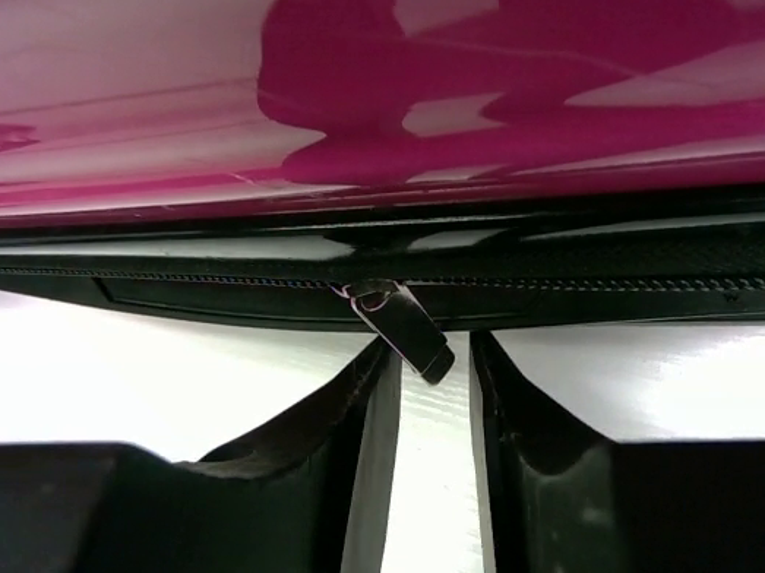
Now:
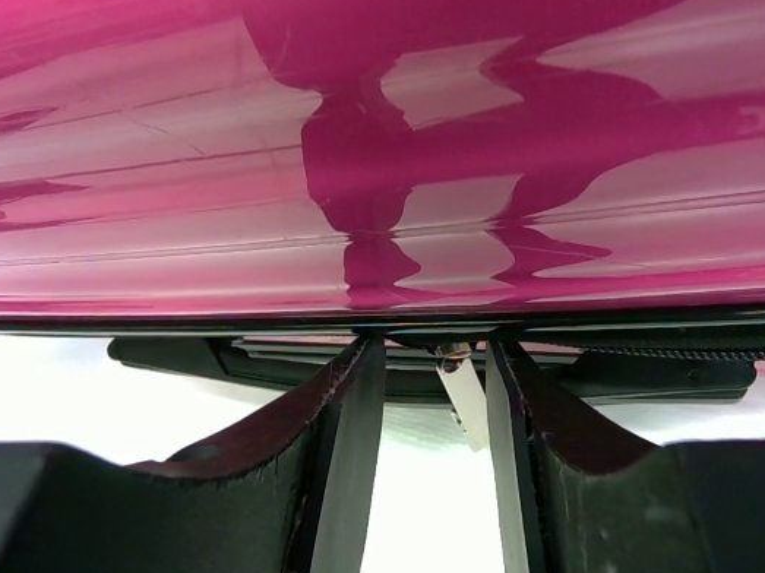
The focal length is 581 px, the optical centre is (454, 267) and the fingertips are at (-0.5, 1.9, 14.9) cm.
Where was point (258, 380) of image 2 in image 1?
[149, 307]
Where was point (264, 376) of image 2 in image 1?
[156, 302]
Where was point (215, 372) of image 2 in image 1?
[94, 298]
